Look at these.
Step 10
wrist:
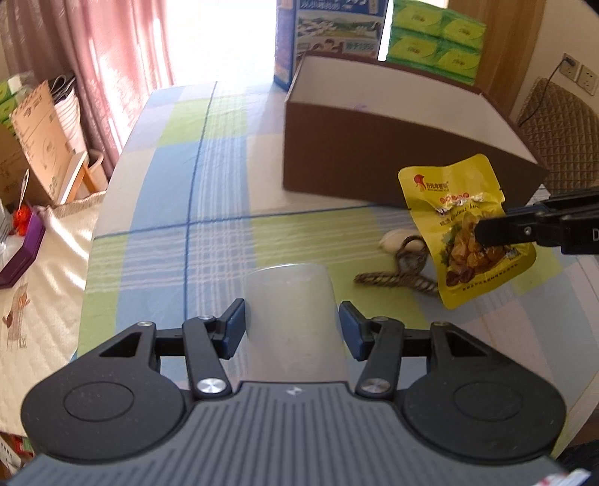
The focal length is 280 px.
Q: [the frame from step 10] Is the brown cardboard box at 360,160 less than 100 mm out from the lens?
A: nope
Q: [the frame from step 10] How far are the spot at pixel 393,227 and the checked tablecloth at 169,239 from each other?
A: 253 mm
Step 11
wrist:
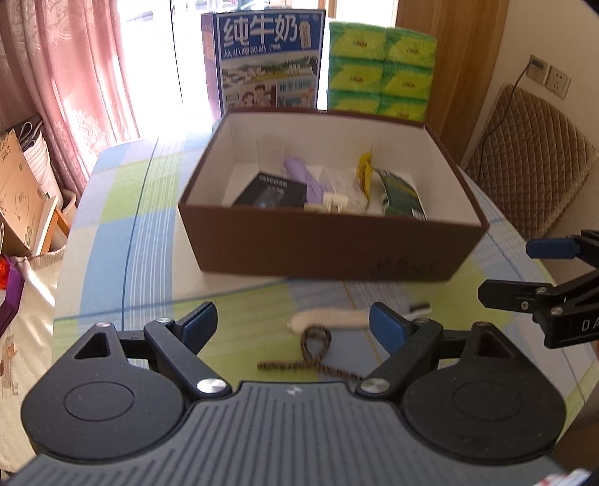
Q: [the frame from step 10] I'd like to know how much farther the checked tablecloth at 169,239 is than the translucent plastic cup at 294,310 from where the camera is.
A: 155 mm
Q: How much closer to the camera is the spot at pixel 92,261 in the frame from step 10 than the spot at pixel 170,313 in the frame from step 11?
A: 46 mm
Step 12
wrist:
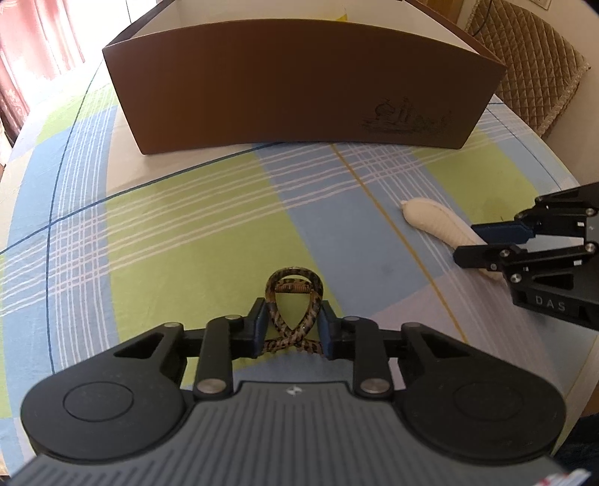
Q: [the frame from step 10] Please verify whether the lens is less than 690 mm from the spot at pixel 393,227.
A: yep
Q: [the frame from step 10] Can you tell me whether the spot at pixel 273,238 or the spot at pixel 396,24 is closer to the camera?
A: the spot at pixel 273,238
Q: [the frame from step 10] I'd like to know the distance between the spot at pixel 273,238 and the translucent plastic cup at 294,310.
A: 171 mm
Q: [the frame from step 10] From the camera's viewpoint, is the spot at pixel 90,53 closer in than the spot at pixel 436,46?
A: nope
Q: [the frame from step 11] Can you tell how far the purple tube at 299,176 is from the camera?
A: 434 mm
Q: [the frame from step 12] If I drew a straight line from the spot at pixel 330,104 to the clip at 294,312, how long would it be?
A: 159 mm
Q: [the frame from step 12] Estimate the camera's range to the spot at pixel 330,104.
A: 202 mm
